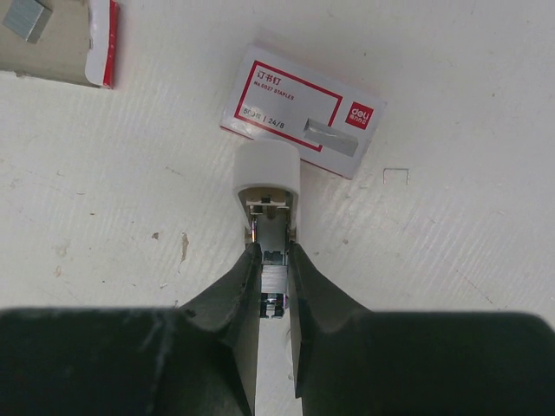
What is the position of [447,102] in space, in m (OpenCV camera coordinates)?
(0.082, -0.052, 0.163)

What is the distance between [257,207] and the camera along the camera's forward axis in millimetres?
136

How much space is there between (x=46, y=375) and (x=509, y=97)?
0.199 metres

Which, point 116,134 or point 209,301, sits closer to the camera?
point 209,301

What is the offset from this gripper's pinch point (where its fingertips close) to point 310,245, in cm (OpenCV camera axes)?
(1.8, 0.1, 3.0)

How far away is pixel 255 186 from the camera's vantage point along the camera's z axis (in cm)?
10.2

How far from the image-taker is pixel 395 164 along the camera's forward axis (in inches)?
6.67

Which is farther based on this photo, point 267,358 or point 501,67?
point 267,358

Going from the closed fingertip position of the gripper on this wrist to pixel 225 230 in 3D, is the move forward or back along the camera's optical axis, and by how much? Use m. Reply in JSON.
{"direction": "forward", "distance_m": 0.029}

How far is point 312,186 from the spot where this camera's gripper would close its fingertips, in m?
0.042

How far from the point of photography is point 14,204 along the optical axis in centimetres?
17.8

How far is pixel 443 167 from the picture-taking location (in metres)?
0.169

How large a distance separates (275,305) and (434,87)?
0.131m

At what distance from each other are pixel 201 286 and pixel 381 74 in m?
0.143

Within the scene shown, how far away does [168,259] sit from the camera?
0.598 ft

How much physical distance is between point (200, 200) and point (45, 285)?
0.336 ft

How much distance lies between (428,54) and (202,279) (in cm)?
16.1

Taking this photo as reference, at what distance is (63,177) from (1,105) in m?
0.045

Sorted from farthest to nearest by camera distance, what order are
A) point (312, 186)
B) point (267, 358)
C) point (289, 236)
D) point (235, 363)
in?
point (267, 358)
point (312, 186)
point (289, 236)
point (235, 363)

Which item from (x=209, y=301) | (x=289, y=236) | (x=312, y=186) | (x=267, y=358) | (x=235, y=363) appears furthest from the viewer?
(x=267, y=358)

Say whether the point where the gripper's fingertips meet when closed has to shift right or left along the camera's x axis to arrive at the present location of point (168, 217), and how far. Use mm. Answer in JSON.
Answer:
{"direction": "left", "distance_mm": 57}

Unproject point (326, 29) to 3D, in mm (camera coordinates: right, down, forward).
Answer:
(22, -85, 157)

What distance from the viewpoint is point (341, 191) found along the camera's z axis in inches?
6.80

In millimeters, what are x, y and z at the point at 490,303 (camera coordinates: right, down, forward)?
(117, 51, 184)

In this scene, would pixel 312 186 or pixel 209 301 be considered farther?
pixel 312 186

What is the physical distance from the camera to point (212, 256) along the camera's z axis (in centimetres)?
18.2

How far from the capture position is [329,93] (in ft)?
0.498
